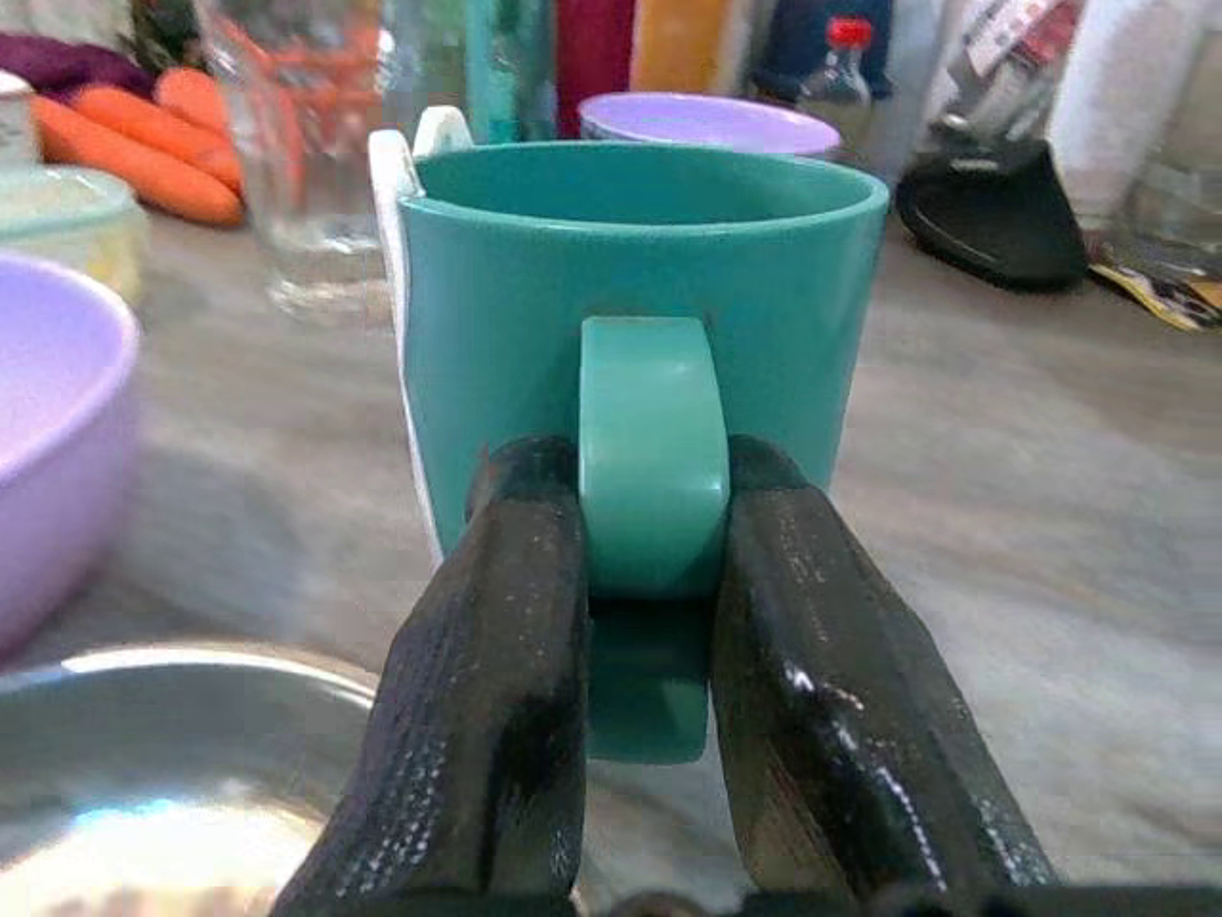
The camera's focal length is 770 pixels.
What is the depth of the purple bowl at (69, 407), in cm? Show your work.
Actual size ~ 7.9 cm
Endpoints: (69, 272), (69, 593)
Apparent size = 593 - 272 = 321 px
Distance = focal length * actual size / apparent size = 770 * 7.9 / 321 = 19.0 cm
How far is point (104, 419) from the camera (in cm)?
15.0
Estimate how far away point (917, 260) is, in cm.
44.0
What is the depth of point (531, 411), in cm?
10.6
